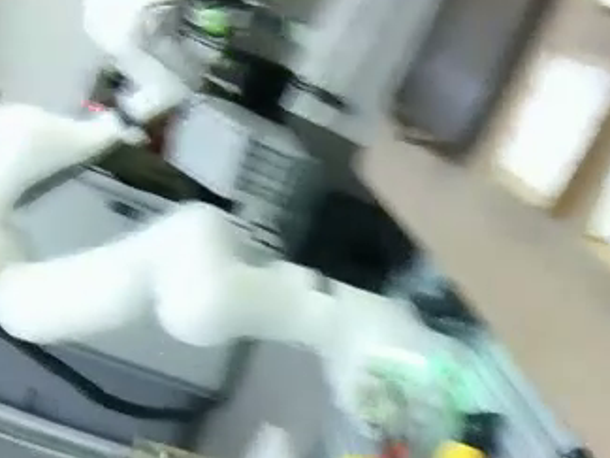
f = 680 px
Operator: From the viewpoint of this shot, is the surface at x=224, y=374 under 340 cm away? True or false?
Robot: false
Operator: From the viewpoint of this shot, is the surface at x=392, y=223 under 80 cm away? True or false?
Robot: false
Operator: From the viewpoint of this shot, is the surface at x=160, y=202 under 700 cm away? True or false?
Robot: true
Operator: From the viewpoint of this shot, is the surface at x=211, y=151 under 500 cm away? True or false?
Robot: true
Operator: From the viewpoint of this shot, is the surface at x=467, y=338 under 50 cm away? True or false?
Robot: false
